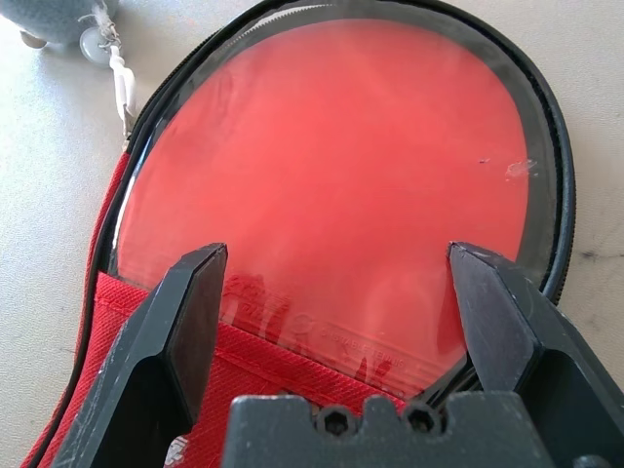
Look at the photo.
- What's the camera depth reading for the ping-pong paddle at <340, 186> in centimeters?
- Roughly 13.8 cm.
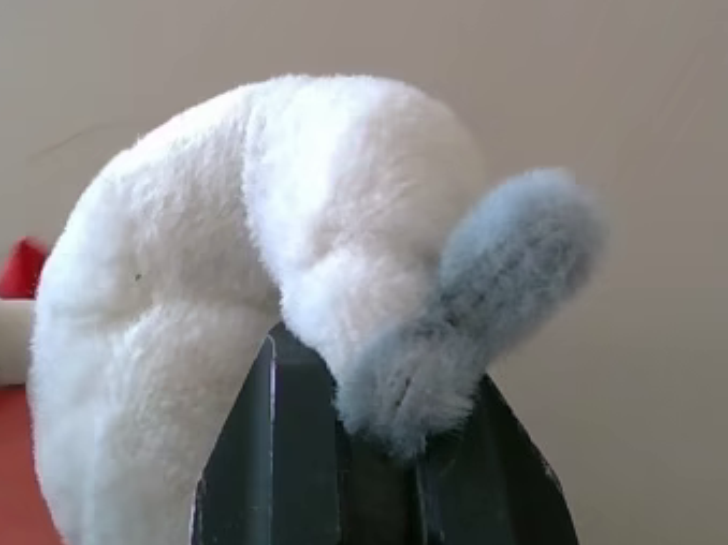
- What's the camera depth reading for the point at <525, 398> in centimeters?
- Roughly 17.2 cm.
